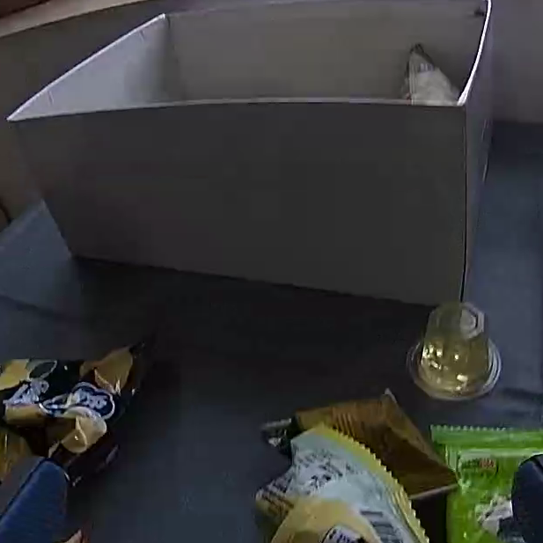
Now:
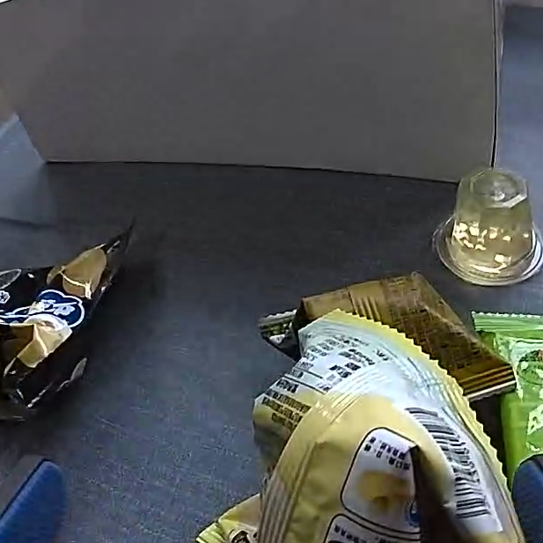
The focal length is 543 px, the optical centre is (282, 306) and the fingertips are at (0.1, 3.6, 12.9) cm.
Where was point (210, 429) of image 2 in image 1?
[219, 511]
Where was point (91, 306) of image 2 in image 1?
[122, 403]
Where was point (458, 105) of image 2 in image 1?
[434, 245]
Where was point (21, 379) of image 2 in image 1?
[67, 463]
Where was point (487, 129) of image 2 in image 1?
[458, 263]
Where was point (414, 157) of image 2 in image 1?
[395, 284]
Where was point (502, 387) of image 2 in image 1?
[446, 488]
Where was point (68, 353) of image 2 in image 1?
[104, 442]
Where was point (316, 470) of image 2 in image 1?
out of view
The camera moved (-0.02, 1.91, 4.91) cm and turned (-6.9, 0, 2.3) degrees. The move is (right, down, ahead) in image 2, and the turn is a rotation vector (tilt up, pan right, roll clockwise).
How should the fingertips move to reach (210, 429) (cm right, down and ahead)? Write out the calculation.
Same point in image 1: (219, 511)
Lens distortion: too large to triangulate
Depth ≈ 18.8 cm
Right of the camera = (x − centre x) × depth ÷ focal length = (210 − 282) × 18.8 ÷ 543 = -2.5 cm
Down from the camera = (y − centre y) × depth ÷ focal length = (429 − 306) × 18.8 ÷ 543 = 4.3 cm
From the fingertips = (right, down, depth) − fingertips = (-2.5, 4.3, 18.8) − (0.1, 3.6, 12.9) = (-2.6, 0.7, 5.9) cm
Between the fingers? no
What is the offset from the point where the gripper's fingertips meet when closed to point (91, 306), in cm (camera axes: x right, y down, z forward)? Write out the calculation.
Same point in image 1: (122, 403)
Lens distortion: too large to triangulate
Depth ≈ 21.2 cm
Right of the camera ≈ -7.8 cm
Down from the camera ≈ 0.0 cm
From the fingertips = (right, down, depth) − fingertips = (-7.8, 0.0, 21.2) − (0.1, 3.6, 12.9) = (-7.9, -3.6, 8.3) cm
Between the fingers? no
